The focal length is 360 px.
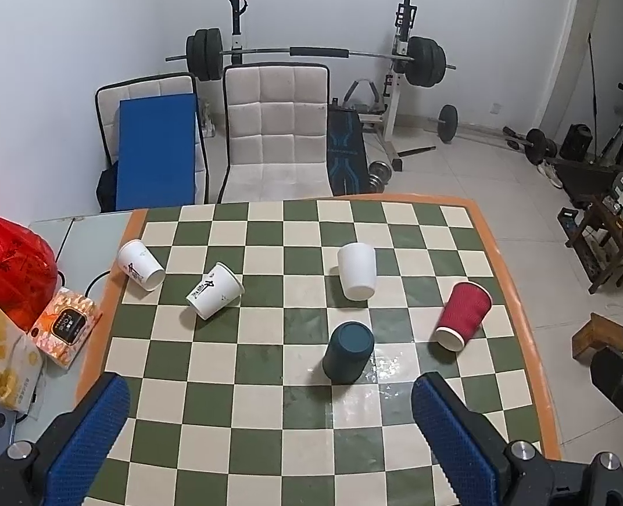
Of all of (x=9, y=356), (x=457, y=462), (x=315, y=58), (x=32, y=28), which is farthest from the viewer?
(x=315, y=58)

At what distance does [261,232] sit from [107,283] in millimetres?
345

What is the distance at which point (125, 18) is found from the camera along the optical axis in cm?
122.1

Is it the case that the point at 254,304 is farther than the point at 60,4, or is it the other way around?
the point at 60,4

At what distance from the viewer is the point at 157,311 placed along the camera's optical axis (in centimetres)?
61.4

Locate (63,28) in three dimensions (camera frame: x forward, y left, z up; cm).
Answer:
(75.6, 74.9, 73.7)

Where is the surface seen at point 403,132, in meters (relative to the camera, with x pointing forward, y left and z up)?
(2.551, -0.708, 0.914)

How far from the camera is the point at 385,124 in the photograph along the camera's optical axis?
2313 millimetres

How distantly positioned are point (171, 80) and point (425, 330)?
1.16 metres

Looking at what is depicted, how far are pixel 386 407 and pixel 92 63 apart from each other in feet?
4.65

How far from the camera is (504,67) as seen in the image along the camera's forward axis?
220.6 cm

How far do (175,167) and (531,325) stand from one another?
172.7cm

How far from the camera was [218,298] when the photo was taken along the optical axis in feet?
1.94

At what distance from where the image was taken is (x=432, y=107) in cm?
248.8

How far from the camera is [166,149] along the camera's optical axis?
1144mm

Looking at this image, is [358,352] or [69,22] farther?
[69,22]

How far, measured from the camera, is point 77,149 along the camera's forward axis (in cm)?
99.1

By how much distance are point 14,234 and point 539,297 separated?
212.7cm

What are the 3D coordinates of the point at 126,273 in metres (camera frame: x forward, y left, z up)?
(0.628, 0.358, -0.038)

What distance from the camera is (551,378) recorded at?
1317mm

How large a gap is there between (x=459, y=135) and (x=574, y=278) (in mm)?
1445

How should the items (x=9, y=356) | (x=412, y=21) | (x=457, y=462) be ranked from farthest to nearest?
(x=412, y=21), (x=9, y=356), (x=457, y=462)

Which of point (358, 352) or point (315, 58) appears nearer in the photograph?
point (358, 352)
